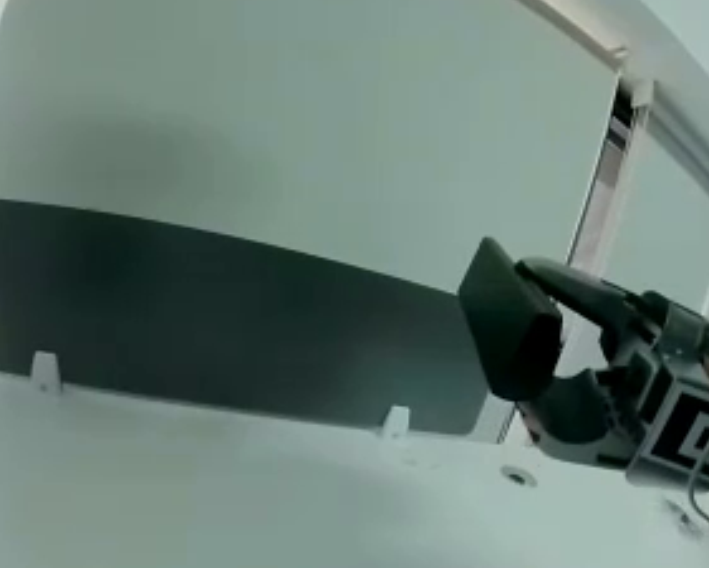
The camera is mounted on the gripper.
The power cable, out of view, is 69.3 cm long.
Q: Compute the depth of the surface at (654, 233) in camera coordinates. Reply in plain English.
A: Around 38.4 inches.
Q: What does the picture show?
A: A dark robotic gripper holds a dark, flat-faced object near a pale panel with a dark band along its lower edge and a white surface.
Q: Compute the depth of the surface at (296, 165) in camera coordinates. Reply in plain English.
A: Roughly 28.1 inches.
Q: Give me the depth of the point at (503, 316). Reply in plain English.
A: The camera is 9.8 inches from the point at (503, 316).
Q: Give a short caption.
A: Robot gripper holding a dark object
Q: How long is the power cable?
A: 69.3 cm
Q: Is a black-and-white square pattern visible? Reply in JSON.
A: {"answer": "yes"}
